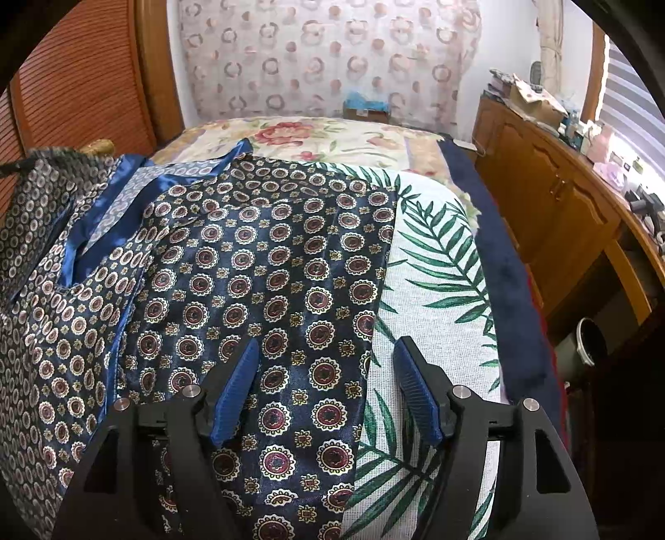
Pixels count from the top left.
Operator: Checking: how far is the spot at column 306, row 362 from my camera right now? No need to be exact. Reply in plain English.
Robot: Depth: 11 cm.
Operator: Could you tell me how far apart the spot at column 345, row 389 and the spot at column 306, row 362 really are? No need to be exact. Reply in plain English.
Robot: 2 cm
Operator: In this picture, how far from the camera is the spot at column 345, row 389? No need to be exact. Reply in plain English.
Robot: 10 cm, roughly.
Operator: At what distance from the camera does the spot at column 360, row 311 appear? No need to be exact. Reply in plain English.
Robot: Somewhere near 12 cm.
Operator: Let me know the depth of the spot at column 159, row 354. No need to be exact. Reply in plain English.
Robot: 11 cm, roughly.
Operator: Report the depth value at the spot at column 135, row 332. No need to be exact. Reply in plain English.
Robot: The depth is 12 cm.
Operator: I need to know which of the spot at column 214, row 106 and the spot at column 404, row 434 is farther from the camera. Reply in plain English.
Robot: I think the spot at column 214, row 106.
